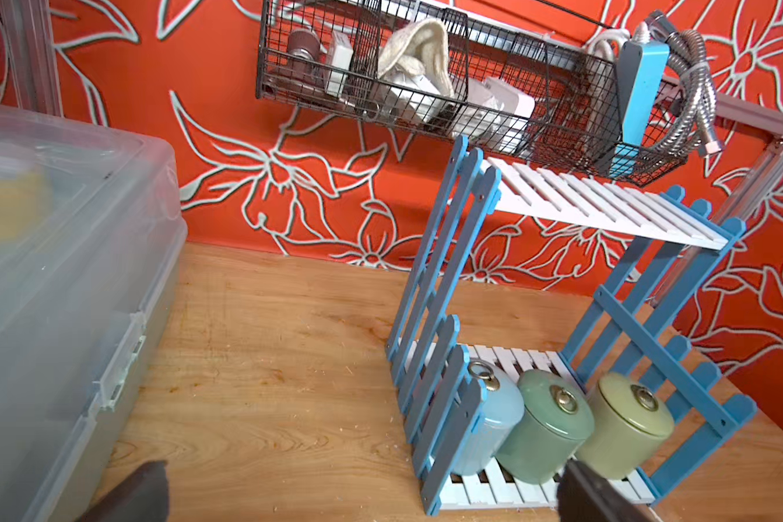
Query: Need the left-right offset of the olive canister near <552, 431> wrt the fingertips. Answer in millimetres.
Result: Right by 188 millimetres
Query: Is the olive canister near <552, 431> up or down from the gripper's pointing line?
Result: Down
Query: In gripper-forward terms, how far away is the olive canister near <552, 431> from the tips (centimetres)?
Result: Around 20.5 centimetres
